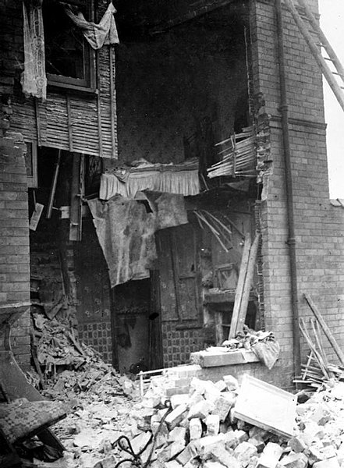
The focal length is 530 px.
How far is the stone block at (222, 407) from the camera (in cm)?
622.3
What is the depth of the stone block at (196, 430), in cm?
600.0
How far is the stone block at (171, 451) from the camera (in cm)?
590.2
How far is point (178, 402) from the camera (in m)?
6.562
